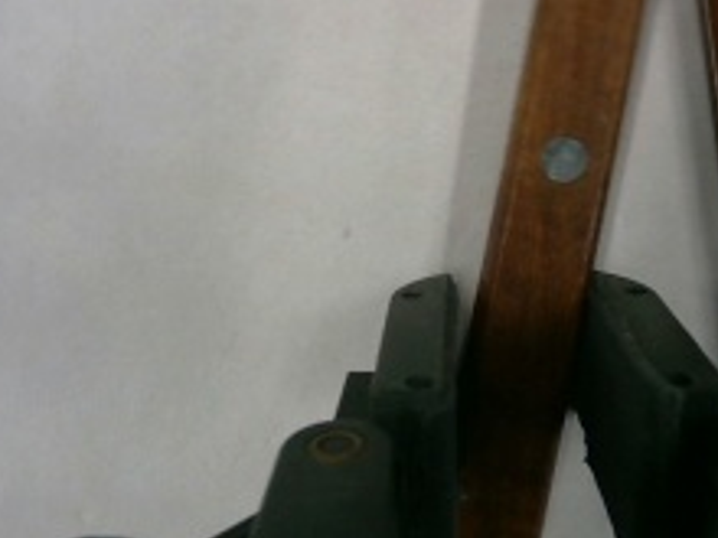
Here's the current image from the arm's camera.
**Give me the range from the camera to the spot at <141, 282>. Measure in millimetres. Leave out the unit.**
115

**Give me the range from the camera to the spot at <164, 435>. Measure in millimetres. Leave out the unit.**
117

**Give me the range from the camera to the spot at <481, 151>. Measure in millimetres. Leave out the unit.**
105

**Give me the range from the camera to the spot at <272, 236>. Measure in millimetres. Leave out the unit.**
111

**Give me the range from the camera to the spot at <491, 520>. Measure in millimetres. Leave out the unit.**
89

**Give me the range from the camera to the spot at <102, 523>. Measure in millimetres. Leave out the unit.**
120

